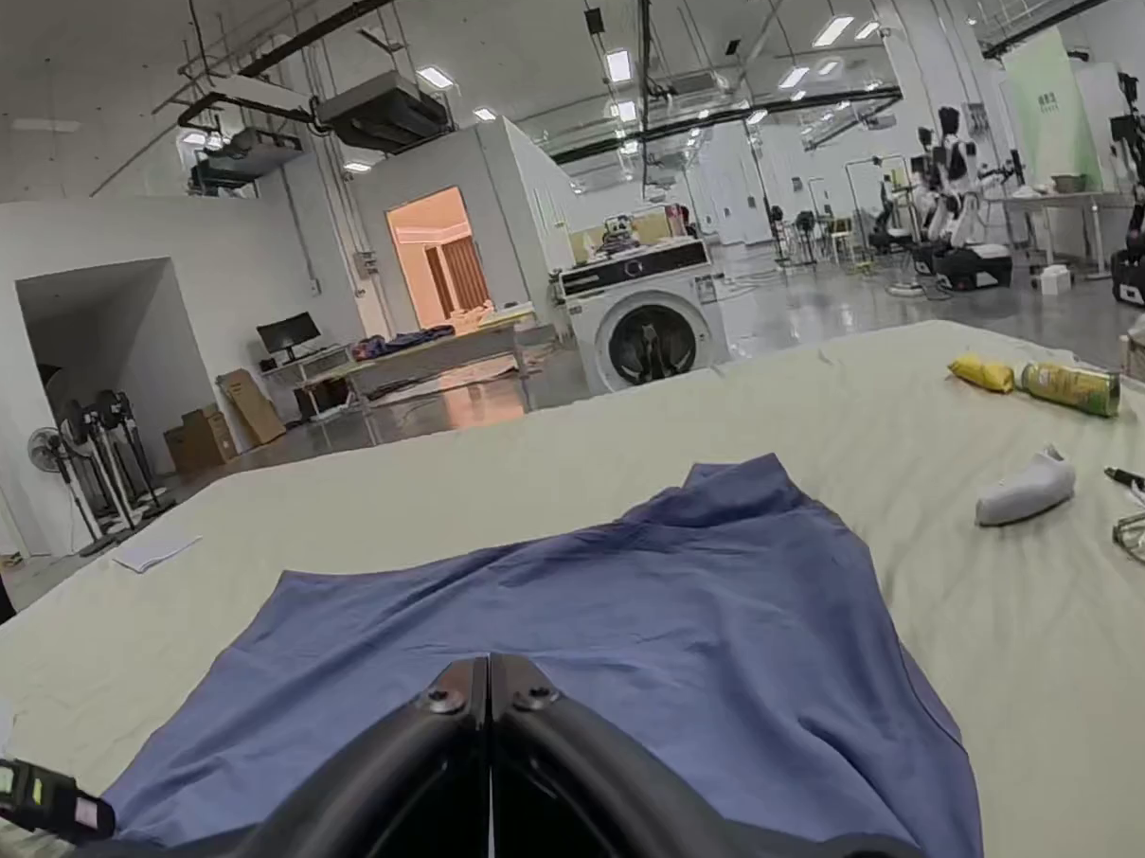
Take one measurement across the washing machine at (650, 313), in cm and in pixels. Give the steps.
Real size ≈ 59.0 cm
Edges: (574, 333), (717, 296)
Size in pixels = sqrt((717 - 574)^2 + (333 - 296)^2) = 148 px
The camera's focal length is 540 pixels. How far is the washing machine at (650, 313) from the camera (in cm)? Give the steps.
Distance from the camera = focal length * real size / size in pixels = 540 * 59.0 / 148 = 215.3 cm
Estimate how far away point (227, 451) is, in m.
5.318
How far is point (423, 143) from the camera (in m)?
6.638
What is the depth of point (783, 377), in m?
0.895
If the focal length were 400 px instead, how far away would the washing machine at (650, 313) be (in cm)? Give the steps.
Distance from the camera = focal length * real size / size in pixels = 400 * 59.0 / 148 = 159.5 cm
